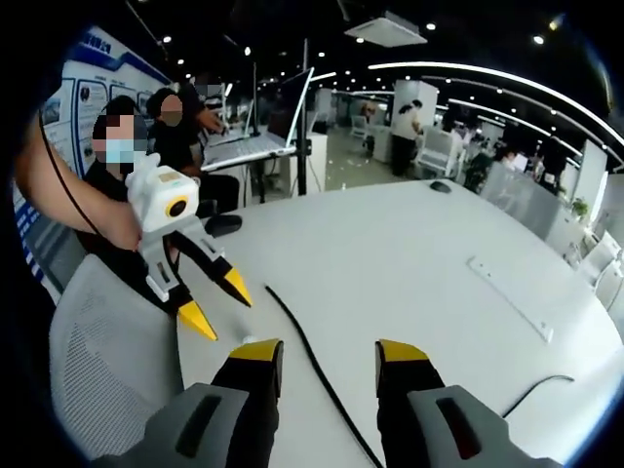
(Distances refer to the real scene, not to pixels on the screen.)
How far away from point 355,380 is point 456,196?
2.768ft

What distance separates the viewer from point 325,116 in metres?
4.42

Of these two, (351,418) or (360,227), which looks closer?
(351,418)

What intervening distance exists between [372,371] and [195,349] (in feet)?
0.80

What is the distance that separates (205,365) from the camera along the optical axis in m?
0.21

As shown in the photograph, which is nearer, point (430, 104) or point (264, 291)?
point (264, 291)

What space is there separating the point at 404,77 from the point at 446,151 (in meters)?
3.83

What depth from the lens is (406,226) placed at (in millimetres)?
505

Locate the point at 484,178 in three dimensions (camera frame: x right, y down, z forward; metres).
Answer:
(1.806, -0.706, 1.692)

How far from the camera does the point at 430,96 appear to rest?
373.4 cm

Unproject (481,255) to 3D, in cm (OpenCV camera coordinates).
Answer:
(41.0, 3.5, 41.5)

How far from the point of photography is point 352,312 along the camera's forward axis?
11.71 inches

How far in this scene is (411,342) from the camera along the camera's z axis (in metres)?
0.25

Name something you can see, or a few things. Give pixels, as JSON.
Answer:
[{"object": "cable", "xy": [316, 367]}, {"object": "laptop", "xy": [259, 140]}]

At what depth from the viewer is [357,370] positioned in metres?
0.22

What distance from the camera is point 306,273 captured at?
362mm

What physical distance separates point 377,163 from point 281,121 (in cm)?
370.6

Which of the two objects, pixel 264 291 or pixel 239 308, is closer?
pixel 239 308
